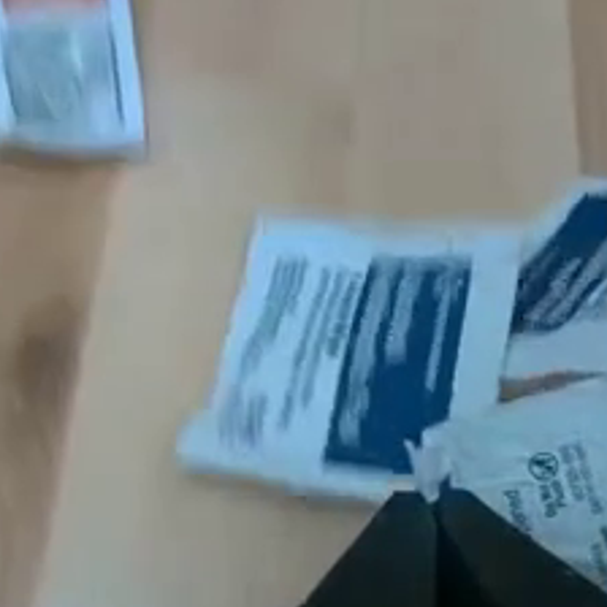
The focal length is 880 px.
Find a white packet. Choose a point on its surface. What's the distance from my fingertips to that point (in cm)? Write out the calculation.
Where the fingertips would meet: pixel (437, 538), depth ≈ 11.0 cm
White packet: pixel (364, 348), depth ≈ 15.0 cm
Ahead = object depth − fingertip depth = 15.0 − 11.0 = 4.0 cm
Right of the fingertips ≈ -0.9 cm
Down from the fingertips ≈ -2.5 cm
Straight-line distance = √(ahead² + right² + down²) = √(4.0² + (-0.9)² + (-2.5)²) = 4.8 cm
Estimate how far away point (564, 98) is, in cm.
17.1
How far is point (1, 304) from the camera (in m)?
0.156
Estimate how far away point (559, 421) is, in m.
0.118
